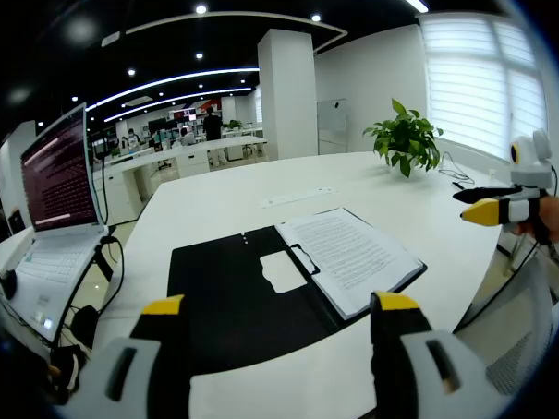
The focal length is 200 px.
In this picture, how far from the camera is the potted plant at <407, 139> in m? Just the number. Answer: 0.7
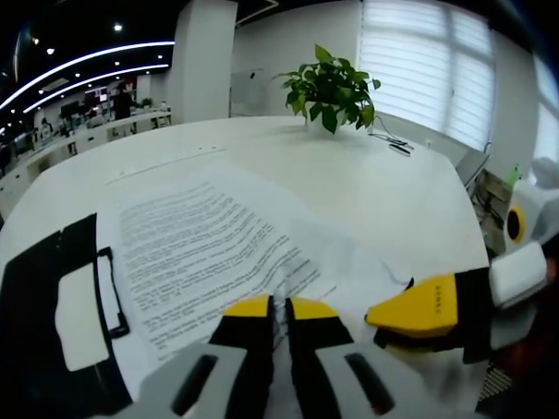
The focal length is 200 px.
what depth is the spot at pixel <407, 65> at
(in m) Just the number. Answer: 1.3
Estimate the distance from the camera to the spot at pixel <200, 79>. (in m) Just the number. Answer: 2.0
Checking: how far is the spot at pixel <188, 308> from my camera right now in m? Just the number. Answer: 0.1
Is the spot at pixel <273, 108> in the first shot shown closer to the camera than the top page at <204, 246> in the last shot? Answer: no
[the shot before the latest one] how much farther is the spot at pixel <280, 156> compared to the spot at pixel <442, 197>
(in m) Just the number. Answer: 2.3
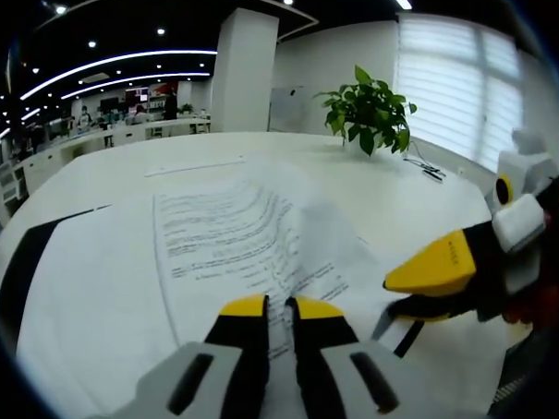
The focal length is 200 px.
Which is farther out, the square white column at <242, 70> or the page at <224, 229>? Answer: square white column
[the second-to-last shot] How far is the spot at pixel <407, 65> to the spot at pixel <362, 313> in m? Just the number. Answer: 2.5
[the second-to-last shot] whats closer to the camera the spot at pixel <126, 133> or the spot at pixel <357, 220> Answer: spot at pixel <357, 220>
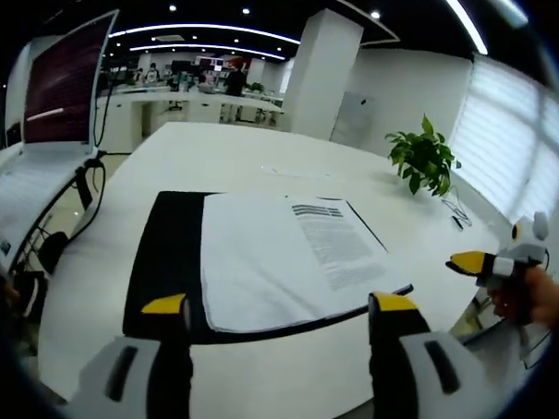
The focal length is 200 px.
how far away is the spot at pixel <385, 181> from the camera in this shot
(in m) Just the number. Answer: 0.8
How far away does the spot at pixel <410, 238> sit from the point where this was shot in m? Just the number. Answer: 0.5
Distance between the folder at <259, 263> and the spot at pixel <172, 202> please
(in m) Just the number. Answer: 0.2
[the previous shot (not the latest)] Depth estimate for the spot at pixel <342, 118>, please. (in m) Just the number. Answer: 0.6
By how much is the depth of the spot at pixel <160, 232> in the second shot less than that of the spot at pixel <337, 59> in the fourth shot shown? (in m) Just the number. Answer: 2.0
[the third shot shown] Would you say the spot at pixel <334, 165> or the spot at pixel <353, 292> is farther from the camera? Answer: spot at pixel <334, 165>
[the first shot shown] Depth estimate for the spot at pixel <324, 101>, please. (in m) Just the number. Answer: 3.3
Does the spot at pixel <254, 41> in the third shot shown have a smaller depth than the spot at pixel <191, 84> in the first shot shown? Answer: yes
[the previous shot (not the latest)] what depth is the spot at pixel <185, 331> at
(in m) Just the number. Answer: 0.1
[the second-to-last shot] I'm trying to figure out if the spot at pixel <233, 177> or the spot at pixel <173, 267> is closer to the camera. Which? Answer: spot at pixel <173, 267>
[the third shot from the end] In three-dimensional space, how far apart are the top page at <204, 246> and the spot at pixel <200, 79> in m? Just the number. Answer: 2.8
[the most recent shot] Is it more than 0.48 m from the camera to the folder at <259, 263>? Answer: no
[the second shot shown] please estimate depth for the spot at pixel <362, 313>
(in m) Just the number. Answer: 0.1
